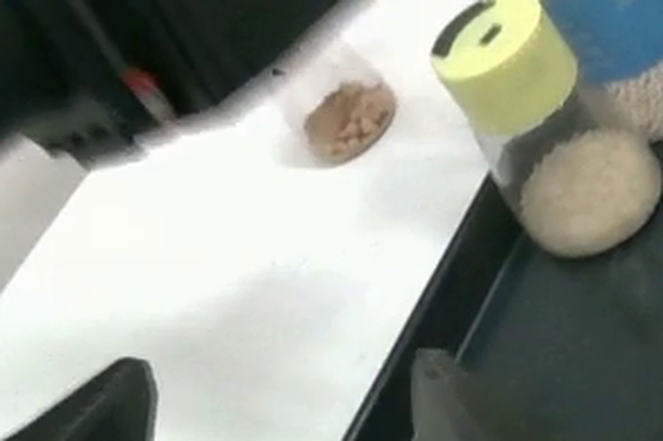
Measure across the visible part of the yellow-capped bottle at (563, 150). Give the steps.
Actual size ≈ 11.5 cm
Opposite edges: (471, 4), (621, 240)
Apparent size = √((621 - 471)² + (240 - 4)²) = 280 px
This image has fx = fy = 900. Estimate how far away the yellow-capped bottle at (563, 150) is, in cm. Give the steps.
Distance from the camera = focal length × actual size / apparent size = 900 × 11.5 / 280 = 37.0 cm
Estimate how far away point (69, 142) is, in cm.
28.7
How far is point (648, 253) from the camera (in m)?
0.36
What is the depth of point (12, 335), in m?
0.68
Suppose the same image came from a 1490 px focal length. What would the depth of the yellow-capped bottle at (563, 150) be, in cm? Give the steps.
Distance from the camera = focal length × actual size / apparent size = 1490 × 11.5 / 280 = 61.2 cm
